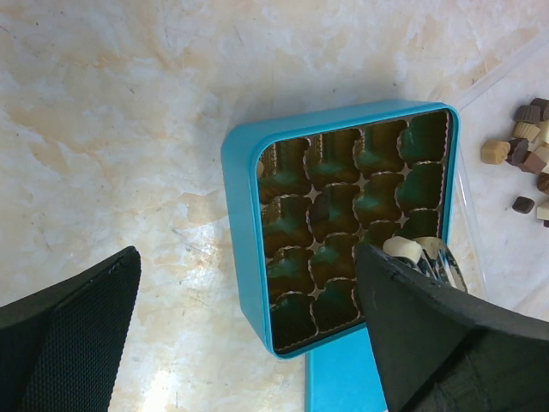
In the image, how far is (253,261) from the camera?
26.9 cm

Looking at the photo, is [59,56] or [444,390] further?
[59,56]

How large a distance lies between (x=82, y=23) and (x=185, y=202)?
5.36 inches

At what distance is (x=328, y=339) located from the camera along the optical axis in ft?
1.041

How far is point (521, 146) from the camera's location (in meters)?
0.413

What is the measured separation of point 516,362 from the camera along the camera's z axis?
6.3 centimetres

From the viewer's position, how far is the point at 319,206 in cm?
29.3

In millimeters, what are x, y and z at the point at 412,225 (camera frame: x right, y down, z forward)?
(119, 17, 332)

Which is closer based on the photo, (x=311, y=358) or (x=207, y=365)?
(x=207, y=365)

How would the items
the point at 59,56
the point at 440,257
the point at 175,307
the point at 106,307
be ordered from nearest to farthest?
the point at 106,307 → the point at 59,56 → the point at 175,307 → the point at 440,257

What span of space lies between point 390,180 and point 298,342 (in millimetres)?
152

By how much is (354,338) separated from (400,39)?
0.297 metres

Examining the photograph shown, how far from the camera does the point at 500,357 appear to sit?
0.067m

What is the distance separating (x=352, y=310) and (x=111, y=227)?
0.677 feet

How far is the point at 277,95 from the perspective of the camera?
29.0cm

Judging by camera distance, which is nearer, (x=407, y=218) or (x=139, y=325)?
(x=139, y=325)

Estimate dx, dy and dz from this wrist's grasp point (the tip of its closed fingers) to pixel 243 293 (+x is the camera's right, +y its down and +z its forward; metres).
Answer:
(-0.017, 0.056, 0.170)

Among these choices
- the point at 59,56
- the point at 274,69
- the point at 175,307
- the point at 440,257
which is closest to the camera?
the point at 59,56

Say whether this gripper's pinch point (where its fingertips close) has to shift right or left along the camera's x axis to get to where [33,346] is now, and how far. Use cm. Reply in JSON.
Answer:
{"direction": "left", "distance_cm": 3.8}

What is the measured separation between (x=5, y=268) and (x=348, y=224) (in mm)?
256

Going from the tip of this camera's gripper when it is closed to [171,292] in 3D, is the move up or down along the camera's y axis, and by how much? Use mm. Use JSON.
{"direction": "down", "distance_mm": 52}

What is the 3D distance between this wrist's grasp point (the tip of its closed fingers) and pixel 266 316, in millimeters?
146

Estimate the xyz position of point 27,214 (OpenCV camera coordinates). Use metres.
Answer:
(-0.165, 0.005, 0.235)

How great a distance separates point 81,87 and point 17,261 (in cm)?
12.6

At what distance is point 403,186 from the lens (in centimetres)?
31.2

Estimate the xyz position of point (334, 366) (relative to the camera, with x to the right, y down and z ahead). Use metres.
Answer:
(0.064, 0.173, 0.405)

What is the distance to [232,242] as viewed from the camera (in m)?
0.310
